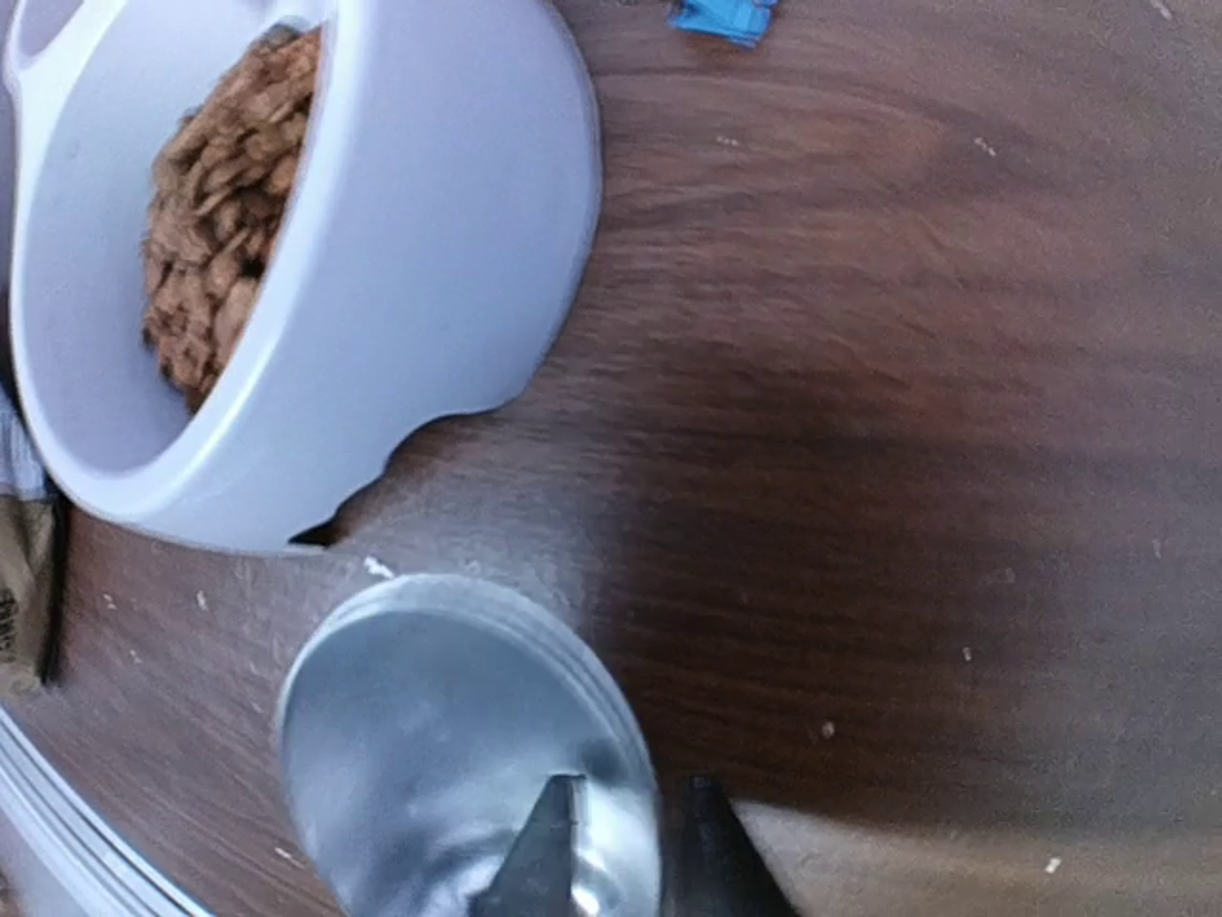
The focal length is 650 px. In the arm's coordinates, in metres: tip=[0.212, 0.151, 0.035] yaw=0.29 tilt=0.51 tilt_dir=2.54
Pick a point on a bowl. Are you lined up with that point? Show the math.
Bowl: pixel (468, 230)
Going straight down, the gripper lands at: (675, 732)
Offset right in the picture ≈ -0.022 m
Offset up in the picture ≈ 0.088 m
Picture right, in the arm's axes = (cos(yaw), sin(yaw)) = (cos(0.29), sin(0.29)) = (0.958, 0.286)
Picture up, in the arm's axes = (-sin(yaw), cos(yaw)) = (-0.286, 0.958)
Move = offset right × picture right + offset up × picture up = -0.022 × (0.958, 0.286) + 0.088 × (-0.286, 0.958) = (-0.046, 0.078) m
Goal = tip + move = (0.212, 0.151) + (-0.046, 0.078) = (0.166, 0.229) m
Length of the move = √((-0.046)² + 0.078²) = 0.091 m
Lined up (within 0.02 m)? 0.091 ≥ 0.02, so no
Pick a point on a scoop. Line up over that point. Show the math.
Scoop: pixel (430, 736)
Going straight down, the gripper lands at: (675, 732)
Offset right in the picture ≈ -0.026 m
Offset up in the picture ≈ 0.013 m
Picture right, in the arm's axes = (cos(yaw), sin(yaw)) = (cos(0.29), sin(0.29)) = (0.958, 0.286)
Picture up, in the arm's axes = (-sin(yaw), cos(yaw)) = (-0.286, 0.958)
Move = offset right × picture right + offset up × picture up = -0.026 × (0.958, 0.286) + 0.013 × (-0.286, 0.958) = (-0.029, 0.005) m
Goal = tip + move = (0.212, 0.151) + (-0.029, 0.005) = (0.183, 0.156) m
Length of the move = √((-0.029)² + 0.005²) = 0.029 m
Already lined up (within 0.02 m)? 0.029 ≥ 0.02, so no
